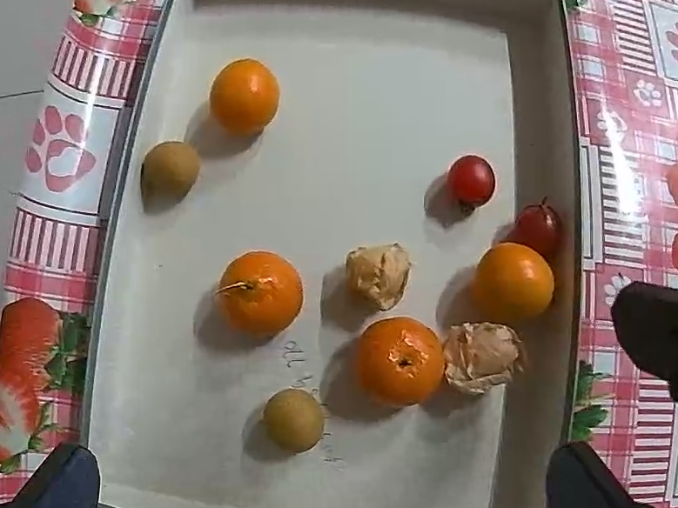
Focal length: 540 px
**Question:** Confirm or deny: the wrinkled tan fruit located at (292, 417) is wider than 4.6 centimeters. Write 1 for yes and 0 for no.
**Answer:** 0

**Question:** How wide is the orange located at (399, 355), so I know how far to open the claw? Roughly is fine.
**Answer:** Around 4 centimeters

**Question:** how far the orange located at (399, 355) from the white tray located at (409, 64)
Roughly is fine.
**Answer:** Around 15 centimeters

**Question:** Let me know the depth of the small red tomato located at (472, 178). Roughly is fine.
**Answer:** Around 23 centimeters

